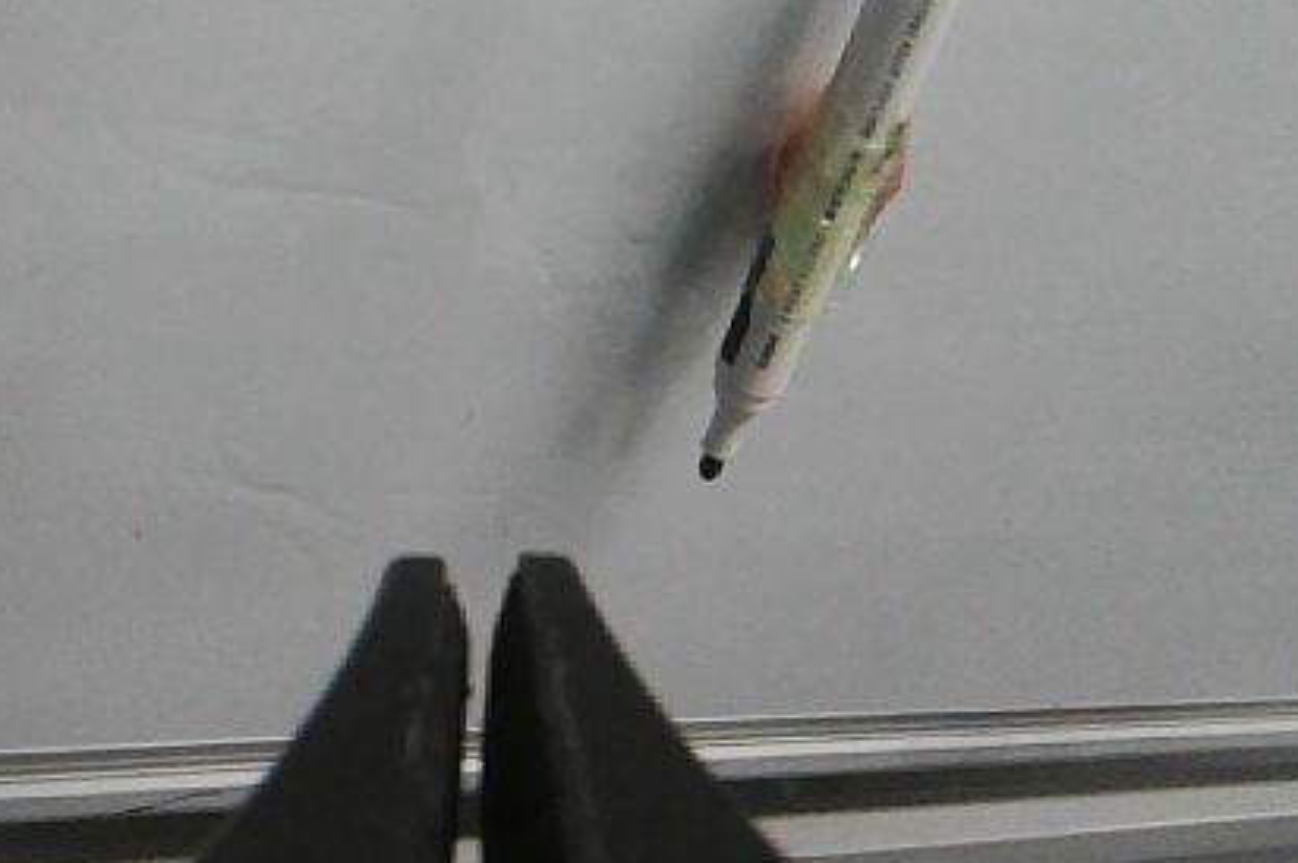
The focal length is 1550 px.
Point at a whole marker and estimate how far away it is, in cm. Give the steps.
Location: (817, 228)
Endpoints: (807, 137), (897, 175)
Size in pixels = sqrt((897 - 807)^2 + (175 - 137)^2) = 98 px
Real size ≈ 1.7 cm
Distance from the camera = focal length * real size / size in pixels = 1550 * 1.7 / 98 = 26.9 cm
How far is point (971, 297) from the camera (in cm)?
32.8
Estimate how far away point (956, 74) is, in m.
0.290
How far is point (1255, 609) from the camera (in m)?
0.443
